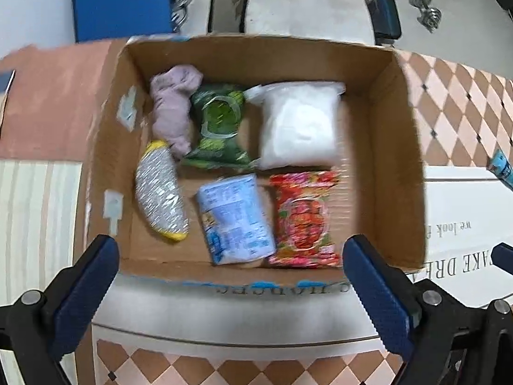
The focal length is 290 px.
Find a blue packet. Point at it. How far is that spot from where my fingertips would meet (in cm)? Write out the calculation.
Where the fingertips would meet: at (230, 227), depth ≈ 13.1 cm
Blue packet: at (235, 218), depth ≈ 30.0 cm
Forward = object depth − fingertip depth = 30.0 − 13.1 = 16.9 cm
Right of the fingertips ≈ 0.5 cm
Down from the fingertips ≈ 3.5 cm
Total distance = √(forward² + right² + down²) = √(16.9² + 0.5² + 3.5²) = 17.3 cm
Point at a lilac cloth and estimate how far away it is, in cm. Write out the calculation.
Position in the image: (174, 104)
Opposite edges: (166, 141), (179, 65)
Span in the image = √((179 − 166)² + (141 − 65)²) = 77 px
Real span ≈ 9.4 cm
Distance from the camera = focal length × real span / span in the image = 290 × 9.4 / 77 = 35.4 cm
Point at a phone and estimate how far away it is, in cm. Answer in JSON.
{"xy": [1, 83], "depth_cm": 41.9}
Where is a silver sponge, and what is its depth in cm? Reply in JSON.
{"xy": [160, 195], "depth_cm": 31.4}
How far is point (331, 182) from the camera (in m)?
0.32
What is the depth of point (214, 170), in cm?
35.7
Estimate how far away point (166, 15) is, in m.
0.73
